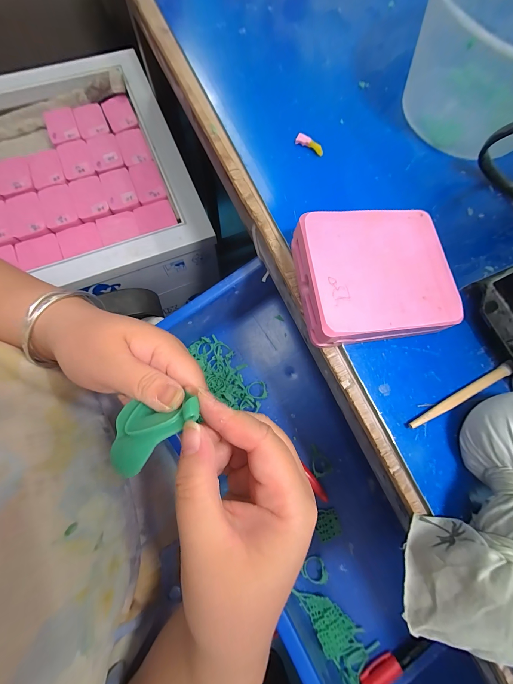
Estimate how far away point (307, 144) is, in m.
0.216
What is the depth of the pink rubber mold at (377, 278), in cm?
17.8
